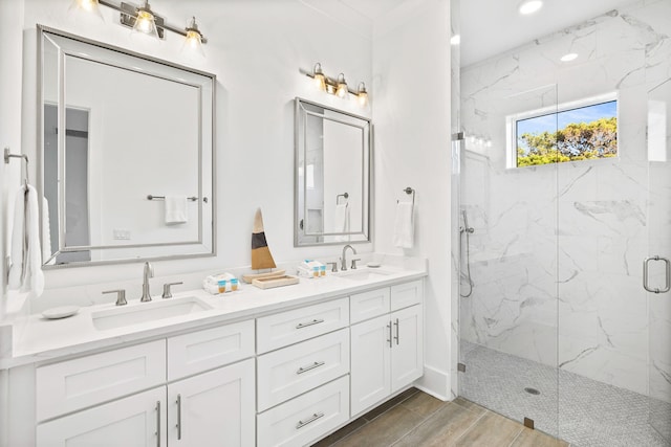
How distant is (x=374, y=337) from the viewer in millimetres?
1986

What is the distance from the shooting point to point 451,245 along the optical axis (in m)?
2.26

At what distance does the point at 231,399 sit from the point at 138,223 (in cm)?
98

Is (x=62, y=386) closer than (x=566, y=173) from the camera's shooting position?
Yes

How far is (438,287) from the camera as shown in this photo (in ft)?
7.61

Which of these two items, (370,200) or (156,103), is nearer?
(156,103)

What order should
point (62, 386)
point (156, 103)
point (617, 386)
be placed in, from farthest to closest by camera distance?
point (617, 386), point (156, 103), point (62, 386)

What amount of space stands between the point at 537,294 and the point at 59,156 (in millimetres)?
2846

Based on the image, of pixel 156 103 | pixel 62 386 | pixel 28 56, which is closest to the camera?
pixel 62 386

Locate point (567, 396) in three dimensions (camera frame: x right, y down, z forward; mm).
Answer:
(1516, 1129, 2117)

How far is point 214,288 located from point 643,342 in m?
2.73

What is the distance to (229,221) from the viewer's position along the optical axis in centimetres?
196

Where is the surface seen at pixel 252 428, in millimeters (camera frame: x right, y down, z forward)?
(-373, 920, 1452)

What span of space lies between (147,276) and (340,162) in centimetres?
157

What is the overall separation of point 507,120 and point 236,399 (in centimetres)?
232

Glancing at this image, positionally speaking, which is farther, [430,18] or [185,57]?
[430,18]

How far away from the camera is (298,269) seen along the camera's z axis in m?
2.23

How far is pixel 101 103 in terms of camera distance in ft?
5.09

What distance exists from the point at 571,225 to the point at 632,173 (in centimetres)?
47

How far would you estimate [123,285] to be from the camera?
158 cm

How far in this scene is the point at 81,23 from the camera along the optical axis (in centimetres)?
151

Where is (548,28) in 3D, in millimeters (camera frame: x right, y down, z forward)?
(1620, -1481, 2463)

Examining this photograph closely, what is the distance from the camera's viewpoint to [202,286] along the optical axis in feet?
5.98
